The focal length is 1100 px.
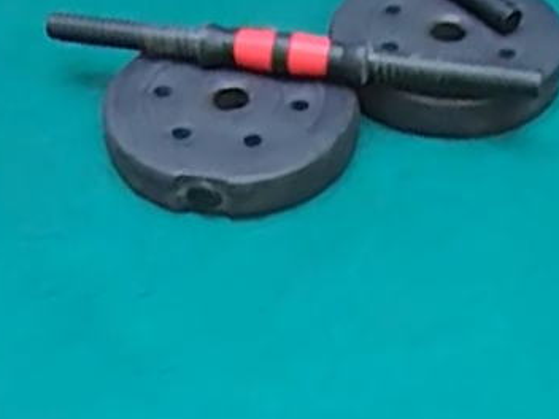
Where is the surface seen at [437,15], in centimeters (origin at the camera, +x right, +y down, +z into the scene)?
(13.6, -16.8, 94.5)

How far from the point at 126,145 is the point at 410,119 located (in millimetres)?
224

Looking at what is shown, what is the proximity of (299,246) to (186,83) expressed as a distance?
6.82 inches

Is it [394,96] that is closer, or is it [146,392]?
[146,392]

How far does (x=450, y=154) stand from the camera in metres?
0.859

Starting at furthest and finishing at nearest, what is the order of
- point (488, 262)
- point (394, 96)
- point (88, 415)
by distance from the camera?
1. point (394, 96)
2. point (488, 262)
3. point (88, 415)

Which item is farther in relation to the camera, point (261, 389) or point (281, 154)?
point (281, 154)

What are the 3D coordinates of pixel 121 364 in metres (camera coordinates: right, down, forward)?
(-0.102, 0.100, 0.707)

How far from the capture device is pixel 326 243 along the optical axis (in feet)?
2.587

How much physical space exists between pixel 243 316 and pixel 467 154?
0.241 metres

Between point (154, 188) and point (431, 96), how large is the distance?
0.744 ft

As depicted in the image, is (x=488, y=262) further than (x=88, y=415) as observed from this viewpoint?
Yes

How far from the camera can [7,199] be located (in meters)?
0.819

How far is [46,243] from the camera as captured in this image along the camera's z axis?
791 millimetres

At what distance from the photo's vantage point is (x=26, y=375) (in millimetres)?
701

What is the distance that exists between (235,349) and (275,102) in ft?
0.724

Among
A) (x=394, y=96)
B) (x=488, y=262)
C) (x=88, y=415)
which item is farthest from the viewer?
(x=394, y=96)

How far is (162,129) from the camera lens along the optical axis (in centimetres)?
82.9

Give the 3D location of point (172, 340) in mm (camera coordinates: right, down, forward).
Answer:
(-70, 86, 719)

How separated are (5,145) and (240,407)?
0.332m

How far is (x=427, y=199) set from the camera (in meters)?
0.823

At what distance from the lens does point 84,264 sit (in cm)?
77.7

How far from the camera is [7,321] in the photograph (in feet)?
2.393
